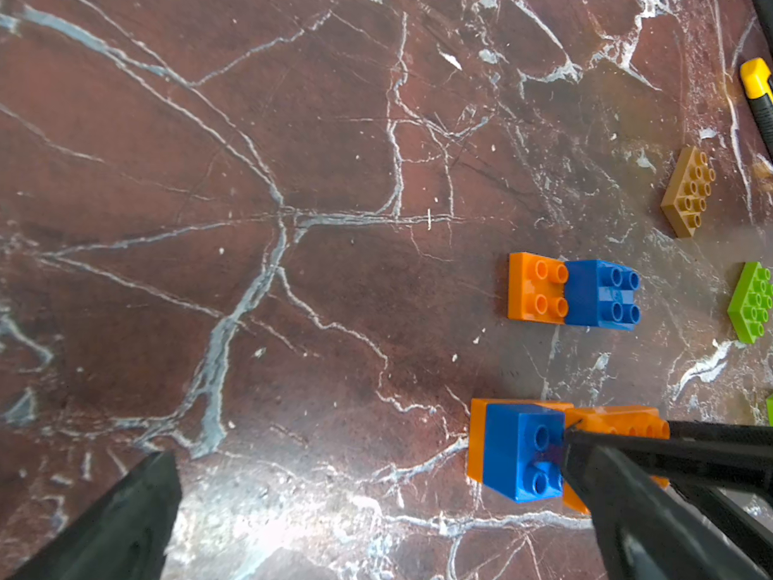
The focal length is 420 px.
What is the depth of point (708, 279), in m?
0.337
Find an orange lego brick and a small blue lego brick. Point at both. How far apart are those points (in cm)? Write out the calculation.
Orange lego brick: pixel (536, 274), depth ≈ 21.0 cm
Small blue lego brick: pixel (599, 288), depth ≈ 21.2 cm
Offset across the image ≈ 3.3 cm
Depth offset = 21.2 − 21.0 = 0.2 cm
Total distance = √(offset across the image² + depth offset²) = √(3.3² + 0.2²) = 3.3 cm
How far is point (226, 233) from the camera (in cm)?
14.9
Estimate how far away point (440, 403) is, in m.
0.189
